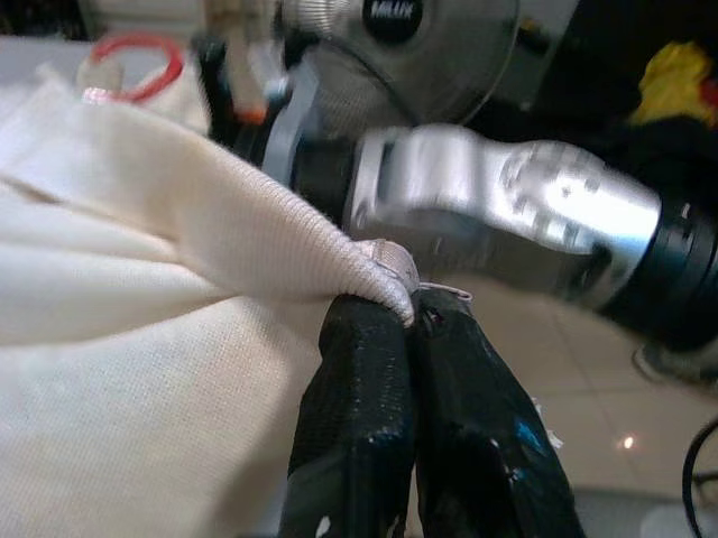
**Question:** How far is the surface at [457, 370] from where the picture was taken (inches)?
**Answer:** 2.6 in

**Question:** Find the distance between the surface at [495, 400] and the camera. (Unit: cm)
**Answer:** 6.2 cm

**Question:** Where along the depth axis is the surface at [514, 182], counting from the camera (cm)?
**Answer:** 17.7 cm

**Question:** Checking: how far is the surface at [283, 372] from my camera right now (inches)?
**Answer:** 4.0 in

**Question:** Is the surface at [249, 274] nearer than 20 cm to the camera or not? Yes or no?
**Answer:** yes

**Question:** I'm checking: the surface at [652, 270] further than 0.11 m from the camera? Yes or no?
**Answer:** yes

